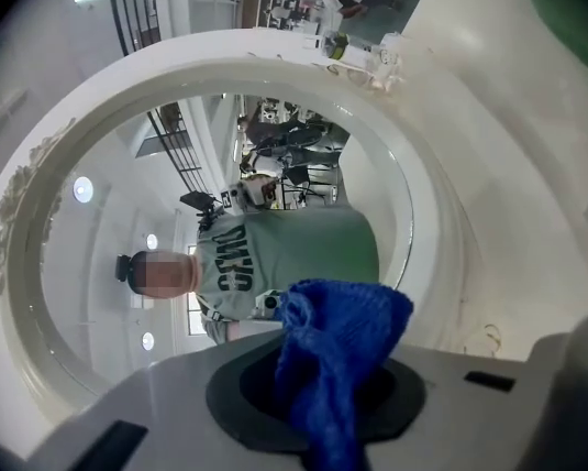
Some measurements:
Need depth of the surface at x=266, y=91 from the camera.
Roughly 26.0 centimetres from the viewpoint.

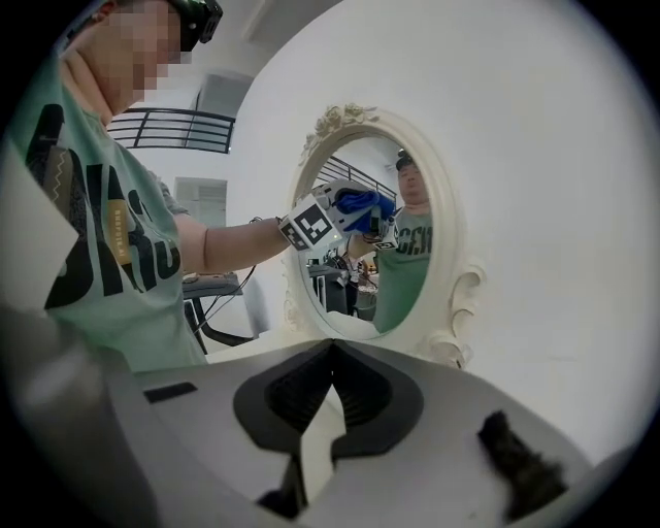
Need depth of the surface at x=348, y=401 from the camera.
Roughly 8.3 centimetres from the viewpoint.

